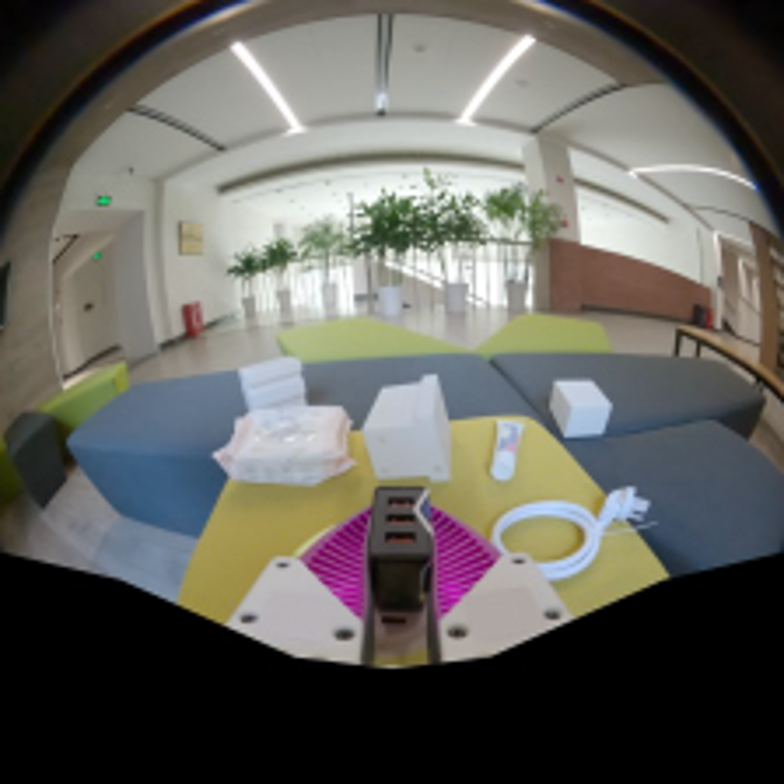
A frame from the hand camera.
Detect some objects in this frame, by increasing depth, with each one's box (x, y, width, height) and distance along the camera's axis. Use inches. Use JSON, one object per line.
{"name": "white cable", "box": [494, 486, 157, 95], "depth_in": 8.2}
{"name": "white box", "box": [364, 374, 88, 109], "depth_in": 11.2}
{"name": "wet wipes package", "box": [214, 406, 143, 80], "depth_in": 12.3}
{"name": "white tube", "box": [490, 420, 35, 60], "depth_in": 13.5}
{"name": "white box", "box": [550, 382, 62, 56], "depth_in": 16.3}
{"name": "green ottoman", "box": [476, 315, 136, 45], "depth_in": 42.7}
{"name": "green ottoman", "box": [276, 318, 193, 46], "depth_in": 44.3}
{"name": "green potted plant", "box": [483, 182, 45, 130], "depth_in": 136.6}
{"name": "green potted plant", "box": [350, 189, 70, 126], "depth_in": 136.8}
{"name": "green potted plant", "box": [416, 168, 70, 147], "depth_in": 141.0}
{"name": "red fire extinguisher", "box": [182, 301, 21, 35], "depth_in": 160.1}
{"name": "green potted plant", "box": [298, 217, 52, 91], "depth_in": 204.2}
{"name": "green potted plant", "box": [262, 238, 36, 74], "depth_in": 204.4}
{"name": "green potted plant", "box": [228, 245, 34, 73], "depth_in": 205.2}

